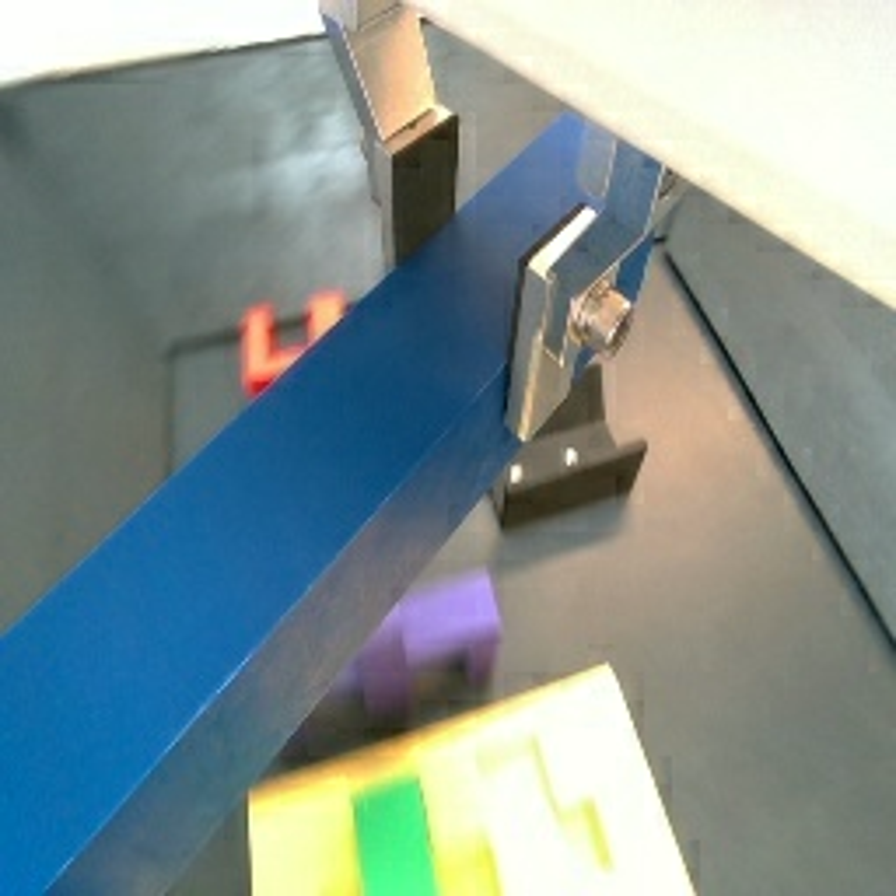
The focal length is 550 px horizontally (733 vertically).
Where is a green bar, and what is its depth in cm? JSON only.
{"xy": [390, 820], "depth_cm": 28.6}
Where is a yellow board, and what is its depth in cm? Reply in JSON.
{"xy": [547, 789], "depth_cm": 32.1}
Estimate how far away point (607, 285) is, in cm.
12.3
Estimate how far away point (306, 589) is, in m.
0.11
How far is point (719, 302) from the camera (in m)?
0.56
